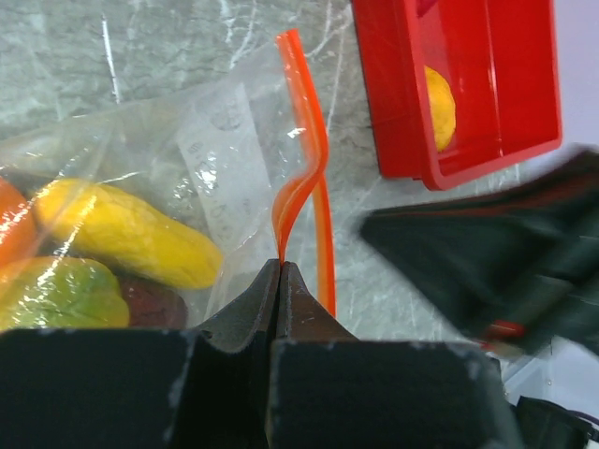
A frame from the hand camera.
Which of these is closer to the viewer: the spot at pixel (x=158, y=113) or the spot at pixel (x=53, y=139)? The spot at pixel (x=53, y=139) sits closer.
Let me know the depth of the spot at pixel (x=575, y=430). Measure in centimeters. About 37.3 centimeters from the camera.
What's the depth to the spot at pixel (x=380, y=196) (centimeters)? It's 40.0 centimeters away.
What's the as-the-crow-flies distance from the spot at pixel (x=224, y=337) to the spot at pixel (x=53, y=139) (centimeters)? Straight line: 22.5 centimeters.
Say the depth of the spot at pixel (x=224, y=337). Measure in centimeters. Depth: 7.4 centimeters.
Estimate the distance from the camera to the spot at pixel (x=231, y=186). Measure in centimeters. Roughly 29.9 centimeters.
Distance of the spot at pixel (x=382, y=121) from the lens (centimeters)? I'd say 36.9 centimeters.
